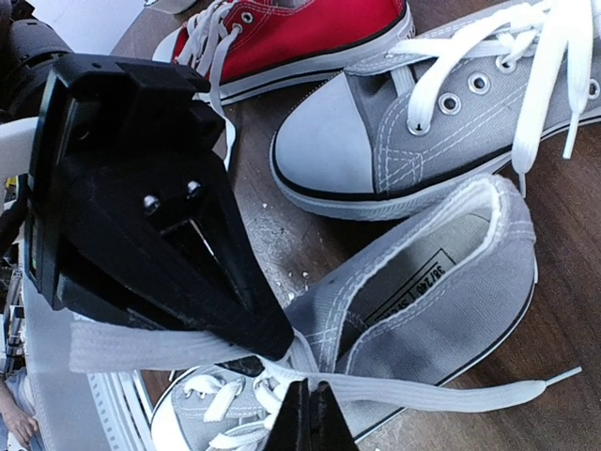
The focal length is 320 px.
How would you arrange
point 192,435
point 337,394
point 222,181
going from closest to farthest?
1. point 337,394
2. point 222,181
3. point 192,435

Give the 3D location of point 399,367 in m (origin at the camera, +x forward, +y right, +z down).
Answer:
(0.110, 0.036, 0.055)

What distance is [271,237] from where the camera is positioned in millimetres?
198

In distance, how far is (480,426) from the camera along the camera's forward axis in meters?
0.12

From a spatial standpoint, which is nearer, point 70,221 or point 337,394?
point 70,221

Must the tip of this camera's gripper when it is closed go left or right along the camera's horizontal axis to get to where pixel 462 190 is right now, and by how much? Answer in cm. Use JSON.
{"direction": "right", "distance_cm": 4.0}

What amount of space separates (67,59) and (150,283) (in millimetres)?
67

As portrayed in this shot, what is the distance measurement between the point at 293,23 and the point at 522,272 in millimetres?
186

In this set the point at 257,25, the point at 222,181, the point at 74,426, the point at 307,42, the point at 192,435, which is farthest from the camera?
the point at 74,426

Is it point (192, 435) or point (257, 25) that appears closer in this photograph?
point (192, 435)

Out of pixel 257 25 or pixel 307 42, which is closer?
pixel 307 42

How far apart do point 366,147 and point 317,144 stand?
24 mm

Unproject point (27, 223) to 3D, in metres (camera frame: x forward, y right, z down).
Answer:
(0.080, -0.095, 0.000)

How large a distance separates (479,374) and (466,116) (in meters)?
0.12

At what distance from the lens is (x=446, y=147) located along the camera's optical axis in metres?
0.12

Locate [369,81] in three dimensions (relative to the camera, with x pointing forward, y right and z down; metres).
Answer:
(0.139, 0.031, -0.067)

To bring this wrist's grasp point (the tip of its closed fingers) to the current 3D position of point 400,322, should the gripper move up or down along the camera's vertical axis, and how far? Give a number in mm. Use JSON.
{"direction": "up", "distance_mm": 19}

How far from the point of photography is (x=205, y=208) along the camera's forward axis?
109 millimetres

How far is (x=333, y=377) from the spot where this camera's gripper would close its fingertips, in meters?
0.009

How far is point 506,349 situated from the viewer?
0.390 ft

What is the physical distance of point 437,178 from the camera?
12.4 centimetres

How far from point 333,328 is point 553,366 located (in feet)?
0.36

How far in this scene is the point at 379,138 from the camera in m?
0.12

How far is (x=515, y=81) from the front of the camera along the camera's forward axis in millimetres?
101

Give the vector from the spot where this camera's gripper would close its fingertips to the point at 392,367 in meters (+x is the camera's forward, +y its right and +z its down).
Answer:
(0.018, 0.032, 0.001)

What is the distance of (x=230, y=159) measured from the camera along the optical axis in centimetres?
23.0

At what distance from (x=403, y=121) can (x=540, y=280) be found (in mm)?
96
